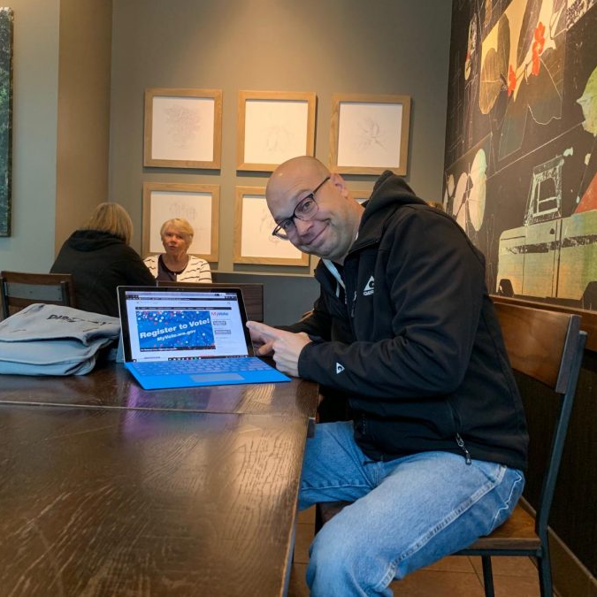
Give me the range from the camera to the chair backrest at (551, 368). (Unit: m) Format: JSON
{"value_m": 1.33}
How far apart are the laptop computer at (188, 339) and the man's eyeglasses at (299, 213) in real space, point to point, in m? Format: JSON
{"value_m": 0.33}
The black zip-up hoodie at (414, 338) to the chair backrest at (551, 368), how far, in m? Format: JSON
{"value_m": 0.26}
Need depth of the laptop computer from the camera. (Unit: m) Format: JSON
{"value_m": 1.52}
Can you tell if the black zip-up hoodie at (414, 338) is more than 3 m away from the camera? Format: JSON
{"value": false}
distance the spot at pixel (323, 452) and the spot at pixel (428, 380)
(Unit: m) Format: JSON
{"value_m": 0.31}
